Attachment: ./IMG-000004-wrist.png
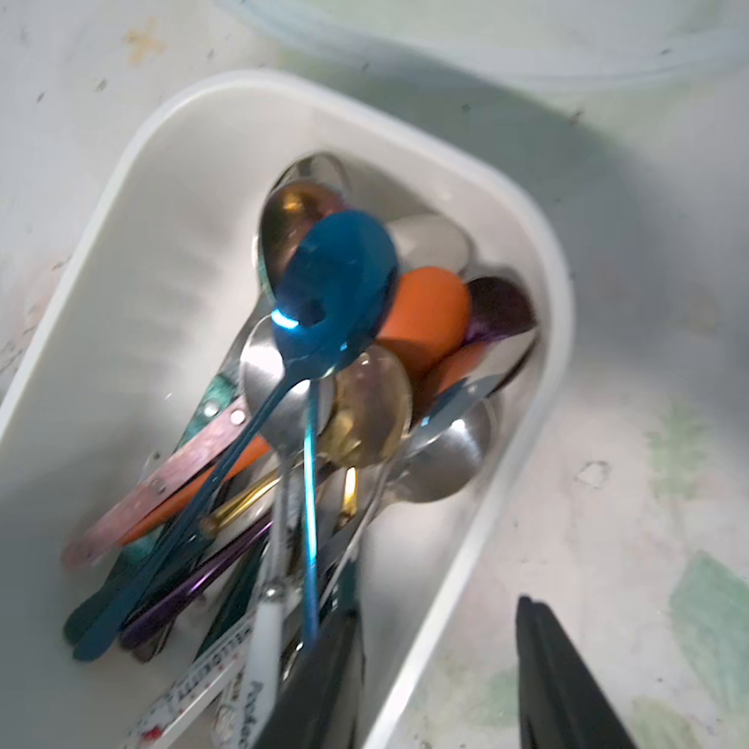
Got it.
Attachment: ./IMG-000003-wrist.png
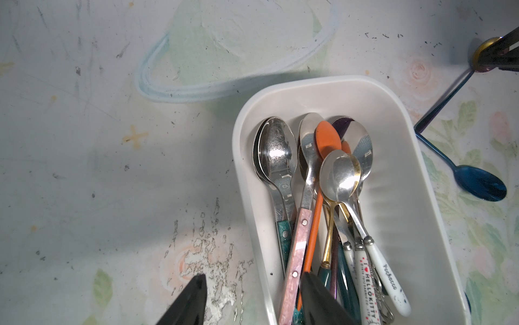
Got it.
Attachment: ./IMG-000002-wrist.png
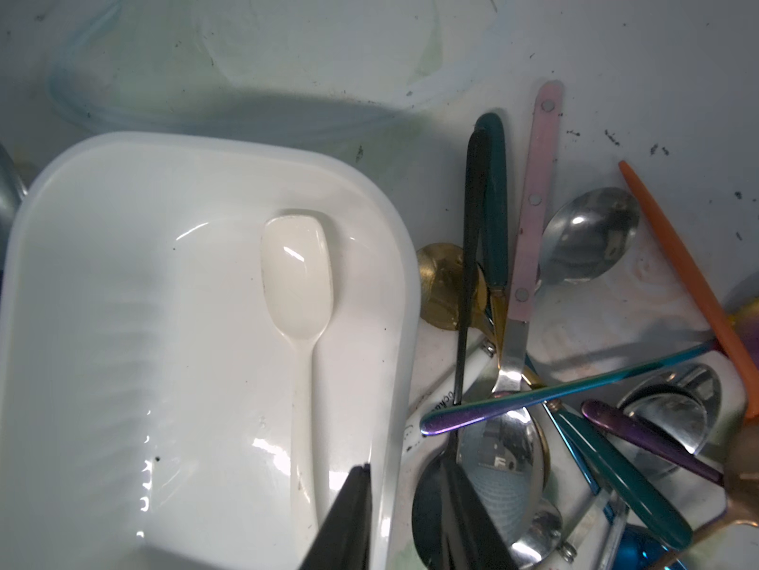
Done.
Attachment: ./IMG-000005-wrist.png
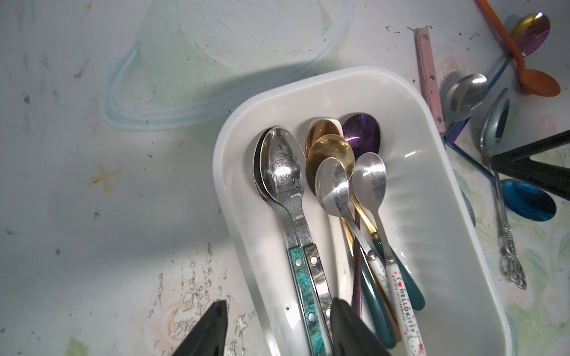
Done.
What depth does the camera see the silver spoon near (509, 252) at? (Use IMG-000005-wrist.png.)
0.229 meters

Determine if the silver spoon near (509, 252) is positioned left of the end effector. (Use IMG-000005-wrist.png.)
no

